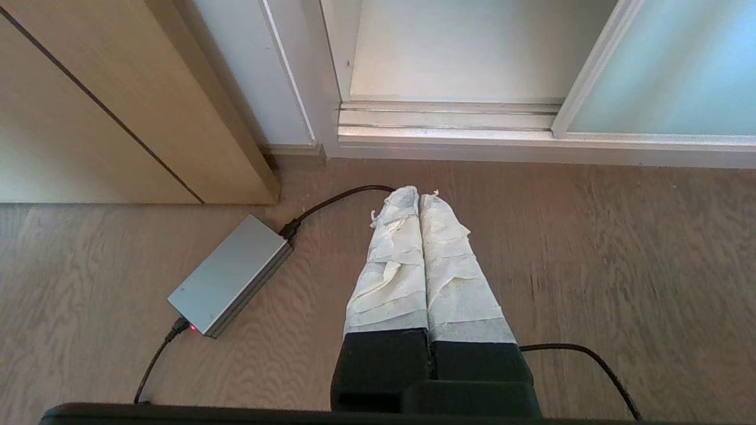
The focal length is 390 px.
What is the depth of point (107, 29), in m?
0.40
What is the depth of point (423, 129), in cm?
79.4
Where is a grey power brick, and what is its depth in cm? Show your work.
Position in the image: (230, 274)
Edges: (188, 322), (273, 230)
Apparent span = √((273 − 188)² + (322 − 230)²) = 125 px
Actual span ≈ 21.1 cm
Depth = focal length × actual span / apparent span = 390 × 21.1 / 125 = 65.8 cm
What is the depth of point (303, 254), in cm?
75.7
